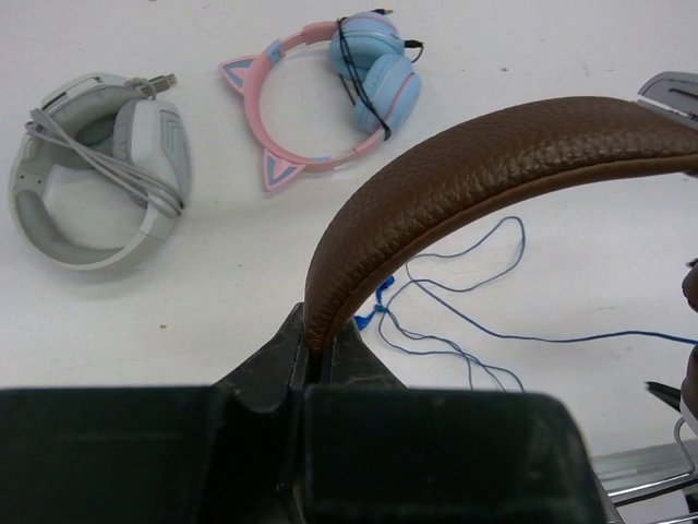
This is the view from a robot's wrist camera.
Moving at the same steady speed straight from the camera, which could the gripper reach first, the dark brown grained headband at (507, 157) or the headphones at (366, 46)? the dark brown grained headband
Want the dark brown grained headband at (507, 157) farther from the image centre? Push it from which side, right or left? left
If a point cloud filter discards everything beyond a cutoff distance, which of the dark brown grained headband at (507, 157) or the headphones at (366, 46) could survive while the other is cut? the dark brown grained headband
